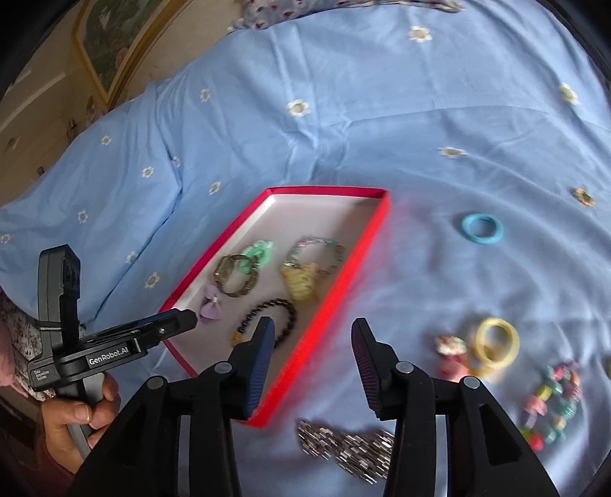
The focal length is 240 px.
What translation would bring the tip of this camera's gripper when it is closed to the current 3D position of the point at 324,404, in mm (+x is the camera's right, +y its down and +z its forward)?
(9, 68, 21)

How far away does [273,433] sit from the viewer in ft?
0.478

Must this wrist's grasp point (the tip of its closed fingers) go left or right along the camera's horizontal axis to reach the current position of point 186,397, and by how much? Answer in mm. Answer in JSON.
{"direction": "left", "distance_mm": 44}

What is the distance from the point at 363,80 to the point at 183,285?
49.4 cm

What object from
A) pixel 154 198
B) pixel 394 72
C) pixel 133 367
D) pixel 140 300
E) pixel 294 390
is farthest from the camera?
pixel 154 198

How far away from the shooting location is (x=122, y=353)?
0.109 metres

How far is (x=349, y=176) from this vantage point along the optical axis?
34.0 cm

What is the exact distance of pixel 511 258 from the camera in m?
0.155

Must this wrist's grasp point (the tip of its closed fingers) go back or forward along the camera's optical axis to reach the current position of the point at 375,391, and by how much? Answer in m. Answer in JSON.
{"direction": "back", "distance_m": 0.058}

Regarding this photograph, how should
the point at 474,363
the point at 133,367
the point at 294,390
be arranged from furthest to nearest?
the point at 133,367
the point at 294,390
the point at 474,363

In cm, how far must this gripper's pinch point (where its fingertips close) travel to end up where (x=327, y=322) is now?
6.9

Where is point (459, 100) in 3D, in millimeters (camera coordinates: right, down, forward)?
(269, -291, 282)

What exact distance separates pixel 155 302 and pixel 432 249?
1.502 feet

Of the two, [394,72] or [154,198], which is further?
[154,198]

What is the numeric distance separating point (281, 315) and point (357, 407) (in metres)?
0.118

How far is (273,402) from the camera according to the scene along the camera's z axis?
0.507 feet

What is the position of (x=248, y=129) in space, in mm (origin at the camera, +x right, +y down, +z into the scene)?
(-153, -331, 504)

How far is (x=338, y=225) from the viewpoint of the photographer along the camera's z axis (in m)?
0.288

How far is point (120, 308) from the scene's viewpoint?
43.4 cm

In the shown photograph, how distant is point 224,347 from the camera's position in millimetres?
224

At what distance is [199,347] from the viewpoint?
23.5 cm

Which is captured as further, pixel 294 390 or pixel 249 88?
pixel 249 88

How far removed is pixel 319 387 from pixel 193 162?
2.494ft

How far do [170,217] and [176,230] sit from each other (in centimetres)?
16.8

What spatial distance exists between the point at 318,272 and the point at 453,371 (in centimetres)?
16.1

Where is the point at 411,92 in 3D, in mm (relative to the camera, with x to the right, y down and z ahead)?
(193, -322, 329)
